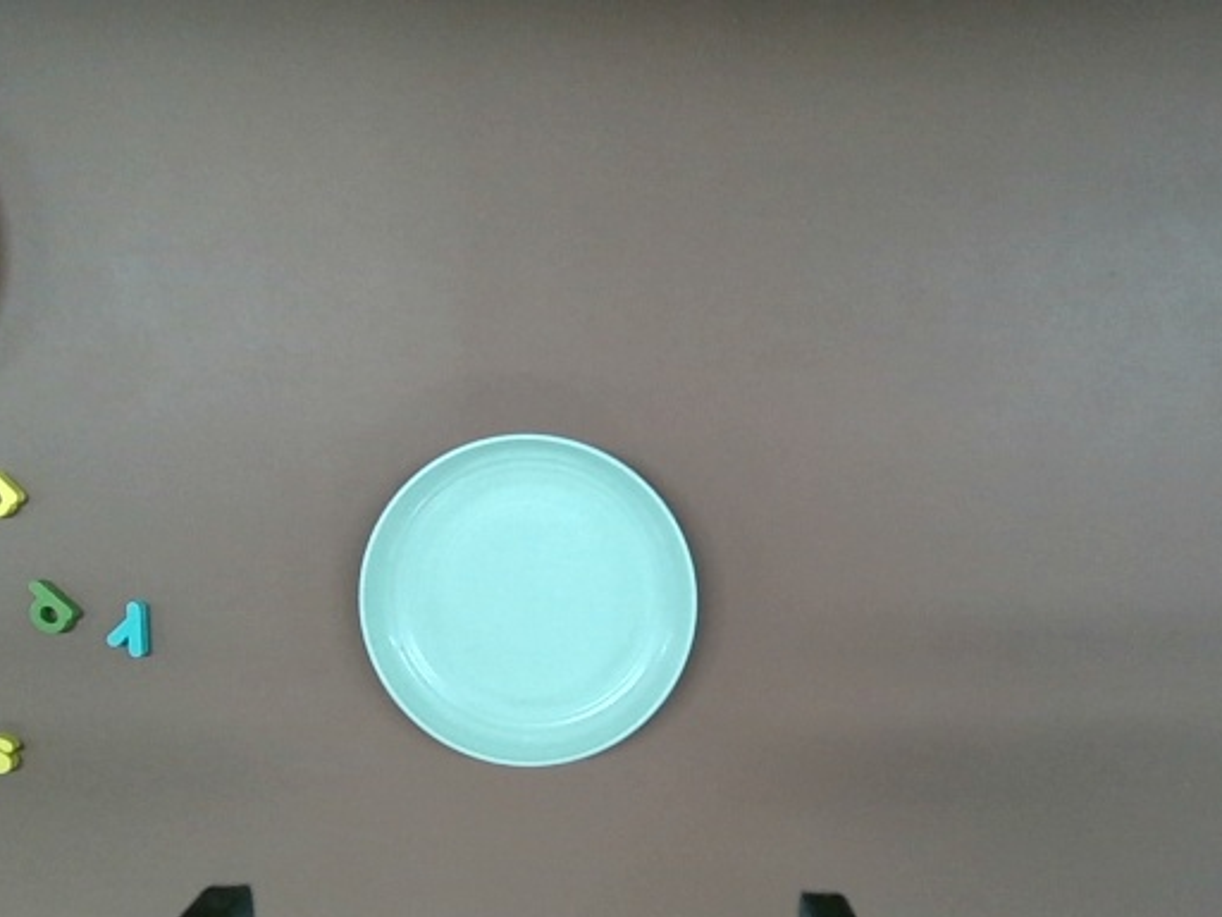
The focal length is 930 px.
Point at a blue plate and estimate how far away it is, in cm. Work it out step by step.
Position in the image: (528, 571)
Edges: (359, 600), (695, 600)
Span in pixels = 695 - 359 = 336 px
Real span ≈ 19.7 cm
Distance = focal length · real span / span in pixels = 930 · 19.7 / 336 = 54.5 cm
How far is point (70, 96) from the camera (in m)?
0.524
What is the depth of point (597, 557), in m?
0.555
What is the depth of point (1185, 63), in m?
0.504
